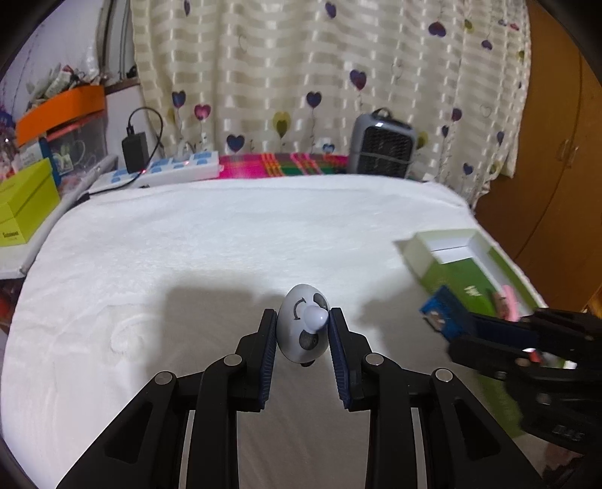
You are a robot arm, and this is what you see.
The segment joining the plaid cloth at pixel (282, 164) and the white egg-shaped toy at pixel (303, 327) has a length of 38.8 centimetres.
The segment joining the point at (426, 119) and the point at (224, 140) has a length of 63.8 centimetres.
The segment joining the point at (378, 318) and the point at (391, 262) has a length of 7.7 centimetres.
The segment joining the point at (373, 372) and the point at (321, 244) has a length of 18.2 centimetres.
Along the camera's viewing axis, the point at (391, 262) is 23.9 centimetres out.
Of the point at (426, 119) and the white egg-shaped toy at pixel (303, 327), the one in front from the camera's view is the white egg-shaped toy at pixel (303, 327).
